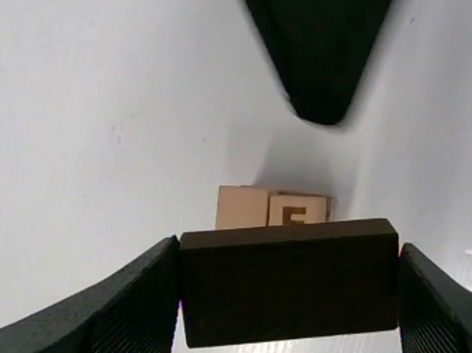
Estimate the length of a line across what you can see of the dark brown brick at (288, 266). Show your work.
Physical span ≈ 3.1 cm
Opposite edges: (285, 226), (294, 338)
Span in the image = √((294 − 285)² + (338 − 226)²) = 112 px
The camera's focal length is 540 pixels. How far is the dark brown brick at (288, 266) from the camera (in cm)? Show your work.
Depth = focal length × physical span ÷ span in the image = 540 × 3.1 ÷ 112 = 14.9 cm
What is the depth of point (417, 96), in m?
0.372
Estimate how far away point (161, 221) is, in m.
0.395
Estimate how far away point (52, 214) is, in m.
0.406
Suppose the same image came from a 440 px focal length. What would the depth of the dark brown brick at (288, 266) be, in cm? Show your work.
Depth = focal length × physical span ÷ span in the image = 440 × 3.1 ÷ 112 = 12.2 cm
